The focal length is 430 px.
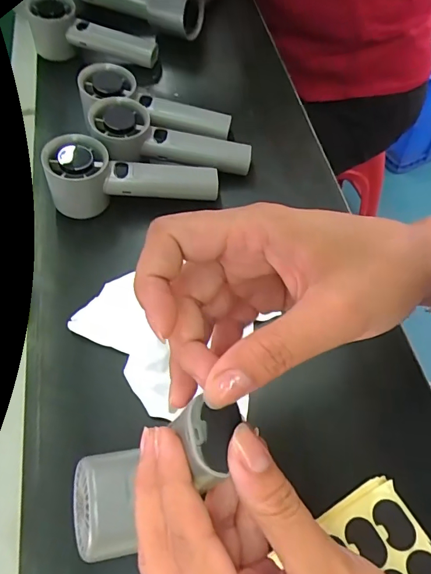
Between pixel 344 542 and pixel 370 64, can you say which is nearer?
pixel 344 542

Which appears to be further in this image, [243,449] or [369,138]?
[369,138]

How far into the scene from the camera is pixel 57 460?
315 mm

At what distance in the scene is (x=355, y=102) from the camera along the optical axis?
0.684 metres

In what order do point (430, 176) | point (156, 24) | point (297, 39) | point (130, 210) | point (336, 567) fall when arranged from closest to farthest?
point (336, 567)
point (130, 210)
point (156, 24)
point (297, 39)
point (430, 176)

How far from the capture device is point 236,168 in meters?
0.426

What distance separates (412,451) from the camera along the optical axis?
11.48 inches

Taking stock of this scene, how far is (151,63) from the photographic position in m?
0.531

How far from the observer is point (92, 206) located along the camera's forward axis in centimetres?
40.9

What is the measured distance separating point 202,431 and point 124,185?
11.35 inches

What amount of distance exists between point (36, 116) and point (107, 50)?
11.7 cm

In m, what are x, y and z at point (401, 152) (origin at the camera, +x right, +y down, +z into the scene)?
(0.565, -0.409, 1.308)

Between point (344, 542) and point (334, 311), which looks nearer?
point (334, 311)

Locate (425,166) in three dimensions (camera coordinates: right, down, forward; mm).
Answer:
(690, -397, 1410)

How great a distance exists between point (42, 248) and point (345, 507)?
12.71 inches

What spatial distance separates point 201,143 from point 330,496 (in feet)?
1.061

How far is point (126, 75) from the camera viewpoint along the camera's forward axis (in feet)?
1.452

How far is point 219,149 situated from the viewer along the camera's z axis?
1.388 ft

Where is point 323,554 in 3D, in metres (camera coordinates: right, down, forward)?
(0.037, 0.092, 0.148)

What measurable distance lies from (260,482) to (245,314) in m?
0.081

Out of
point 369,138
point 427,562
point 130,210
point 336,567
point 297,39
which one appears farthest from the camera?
point 369,138

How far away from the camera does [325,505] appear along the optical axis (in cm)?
28.8
